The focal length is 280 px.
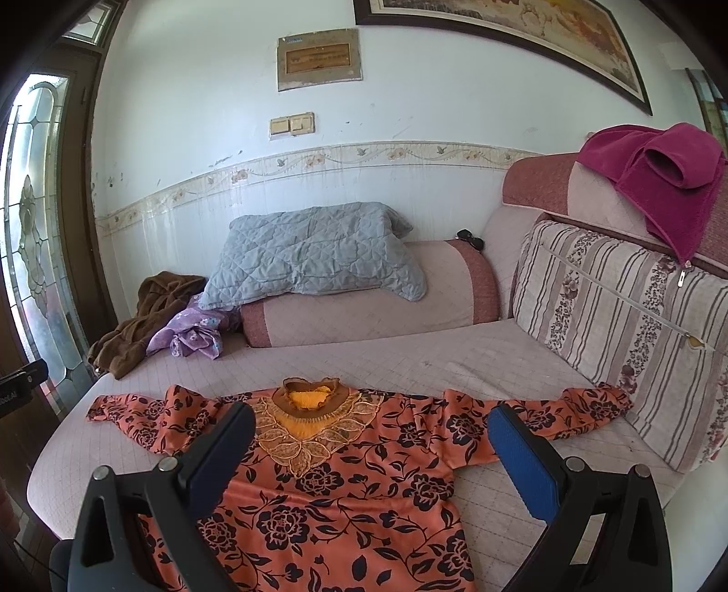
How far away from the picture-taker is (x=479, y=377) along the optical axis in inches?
21.23

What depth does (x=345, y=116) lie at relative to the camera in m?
0.778

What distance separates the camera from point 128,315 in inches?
39.10

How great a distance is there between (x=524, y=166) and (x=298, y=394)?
983 mm

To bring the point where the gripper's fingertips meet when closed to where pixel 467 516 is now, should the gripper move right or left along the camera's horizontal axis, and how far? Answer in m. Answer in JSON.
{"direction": "right", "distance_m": 0.125}

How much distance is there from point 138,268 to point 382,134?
1170 mm

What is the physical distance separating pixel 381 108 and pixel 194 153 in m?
0.719

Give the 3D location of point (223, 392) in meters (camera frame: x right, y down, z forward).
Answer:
(-0.315, 0.157, 0.534)

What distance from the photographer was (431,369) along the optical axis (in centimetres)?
58.9

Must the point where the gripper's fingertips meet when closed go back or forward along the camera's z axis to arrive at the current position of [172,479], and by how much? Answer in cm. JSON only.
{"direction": "back", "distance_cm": 7.2}

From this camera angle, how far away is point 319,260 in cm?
67.4

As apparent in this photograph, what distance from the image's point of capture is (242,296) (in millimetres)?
674

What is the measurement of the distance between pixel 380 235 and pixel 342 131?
452mm

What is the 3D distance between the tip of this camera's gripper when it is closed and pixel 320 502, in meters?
0.253

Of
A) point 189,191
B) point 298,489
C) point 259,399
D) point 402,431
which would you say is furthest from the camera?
point 189,191

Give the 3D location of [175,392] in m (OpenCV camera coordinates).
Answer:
(-0.376, 0.141, 0.438)

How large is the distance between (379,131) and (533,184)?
54.2cm

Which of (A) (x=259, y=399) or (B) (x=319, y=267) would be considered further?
(B) (x=319, y=267)

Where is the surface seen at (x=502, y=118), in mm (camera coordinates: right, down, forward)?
(515, -775, 773)

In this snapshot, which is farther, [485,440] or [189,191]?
[189,191]

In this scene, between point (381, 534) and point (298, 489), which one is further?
point (298, 489)

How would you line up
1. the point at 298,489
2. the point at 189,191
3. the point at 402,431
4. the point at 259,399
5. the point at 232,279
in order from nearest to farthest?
the point at 298,489 → the point at 402,431 → the point at 259,399 → the point at 232,279 → the point at 189,191

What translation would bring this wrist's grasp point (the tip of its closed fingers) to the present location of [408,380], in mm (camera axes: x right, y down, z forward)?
(82, 86, 431)

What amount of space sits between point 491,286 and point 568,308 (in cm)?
27.9

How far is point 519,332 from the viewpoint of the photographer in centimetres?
70.4

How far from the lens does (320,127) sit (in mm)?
790

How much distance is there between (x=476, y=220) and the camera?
94.2cm
